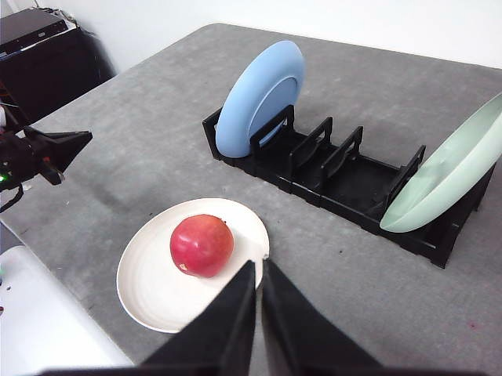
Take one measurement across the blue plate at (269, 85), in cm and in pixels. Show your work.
Real size ~ 18.1 cm
Edge pixels: (216, 145), (300, 52)
Size in the image = sqrt((300 - 216)**2 + (145 - 52)**2) = 125 px
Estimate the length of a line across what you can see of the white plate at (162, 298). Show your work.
Real size ~ 20.5 cm
Edge pixels: (120, 300), (261, 220)
Size in the image = sqrt((261 - 120)**2 + (300 - 220)**2) = 162 px
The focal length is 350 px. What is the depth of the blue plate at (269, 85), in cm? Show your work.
Distance = focal length * real size / size in the image = 350 * 18.1 / 125 = 50.7 cm
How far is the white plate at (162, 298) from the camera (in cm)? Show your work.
Distance = focal length * real size / size in the image = 350 * 20.5 / 162 = 44.3 cm
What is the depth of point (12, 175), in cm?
46.2
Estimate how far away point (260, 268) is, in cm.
11.5
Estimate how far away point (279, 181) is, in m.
0.552
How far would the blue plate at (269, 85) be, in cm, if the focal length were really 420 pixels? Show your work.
Distance = focal length * real size / size in the image = 420 * 18.1 / 125 = 60.8 cm
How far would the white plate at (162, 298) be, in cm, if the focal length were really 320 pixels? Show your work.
Distance = focal length * real size / size in the image = 320 * 20.5 / 162 = 40.5 cm
